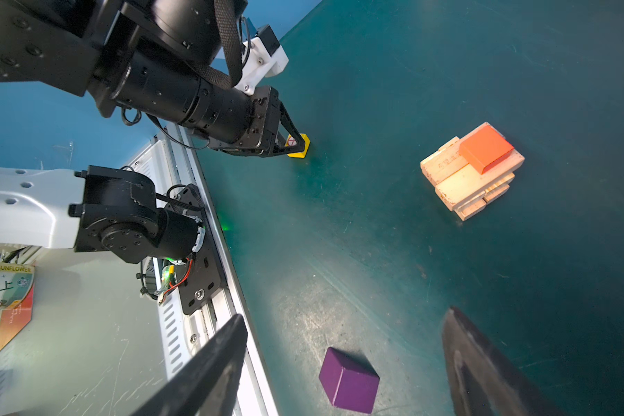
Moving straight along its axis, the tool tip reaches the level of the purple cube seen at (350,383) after 5 centimeters.
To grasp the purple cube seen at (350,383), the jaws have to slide right.
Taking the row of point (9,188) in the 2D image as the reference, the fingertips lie below it.
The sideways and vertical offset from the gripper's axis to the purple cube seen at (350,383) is 2 centimeters right and 15 centimeters down.
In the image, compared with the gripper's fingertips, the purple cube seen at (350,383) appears lower.
